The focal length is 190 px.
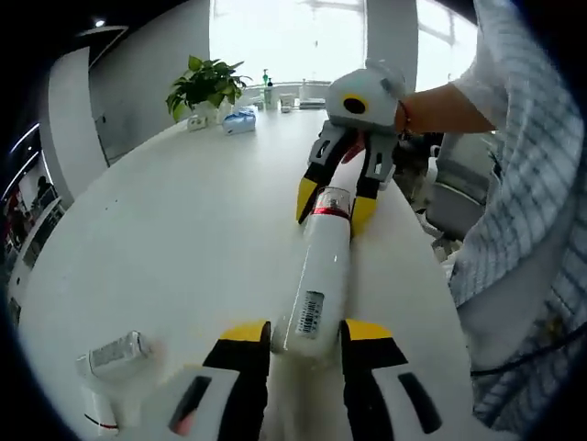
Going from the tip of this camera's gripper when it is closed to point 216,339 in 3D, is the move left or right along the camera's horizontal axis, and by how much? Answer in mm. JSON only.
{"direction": "left", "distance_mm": 64}

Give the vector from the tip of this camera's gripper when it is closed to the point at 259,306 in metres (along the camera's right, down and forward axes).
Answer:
(-0.033, 0.011, 0.023)

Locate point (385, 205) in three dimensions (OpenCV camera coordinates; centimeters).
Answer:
(11.3, -3.5, 24.4)

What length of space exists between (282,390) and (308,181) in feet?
0.651

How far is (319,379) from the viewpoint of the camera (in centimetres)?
10.4

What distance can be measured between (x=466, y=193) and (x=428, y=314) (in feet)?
3.964

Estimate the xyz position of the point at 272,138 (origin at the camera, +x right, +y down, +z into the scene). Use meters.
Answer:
(-0.078, -0.245, 0.463)

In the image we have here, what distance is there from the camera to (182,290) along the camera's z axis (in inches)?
6.03

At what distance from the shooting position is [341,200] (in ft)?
0.619

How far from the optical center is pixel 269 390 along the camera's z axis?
98mm

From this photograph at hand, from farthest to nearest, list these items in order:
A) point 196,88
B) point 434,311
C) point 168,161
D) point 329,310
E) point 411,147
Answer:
1. point 411,147
2. point 196,88
3. point 168,161
4. point 434,311
5. point 329,310

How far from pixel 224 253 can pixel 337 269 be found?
119mm

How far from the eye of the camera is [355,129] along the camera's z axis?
0.205 m

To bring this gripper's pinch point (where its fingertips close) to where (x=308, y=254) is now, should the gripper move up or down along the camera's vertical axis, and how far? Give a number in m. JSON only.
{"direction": "up", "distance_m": 0.034}

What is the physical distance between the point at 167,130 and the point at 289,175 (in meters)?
1.169

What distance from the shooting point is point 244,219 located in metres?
0.226

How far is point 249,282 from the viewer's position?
163mm

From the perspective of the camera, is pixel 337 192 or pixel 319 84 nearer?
pixel 337 192

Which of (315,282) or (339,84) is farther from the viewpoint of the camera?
(339,84)

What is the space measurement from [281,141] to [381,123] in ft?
1.033

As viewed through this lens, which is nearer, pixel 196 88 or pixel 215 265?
pixel 215 265

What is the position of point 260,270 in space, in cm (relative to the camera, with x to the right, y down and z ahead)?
(-3.8, 3.6, 17.3)

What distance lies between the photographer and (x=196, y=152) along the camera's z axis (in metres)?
0.429

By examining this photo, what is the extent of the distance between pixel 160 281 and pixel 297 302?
6.04 inches

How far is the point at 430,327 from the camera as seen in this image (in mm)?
123

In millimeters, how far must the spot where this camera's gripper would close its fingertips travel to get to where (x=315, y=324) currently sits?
28

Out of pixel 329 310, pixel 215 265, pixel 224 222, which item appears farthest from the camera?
pixel 224 222
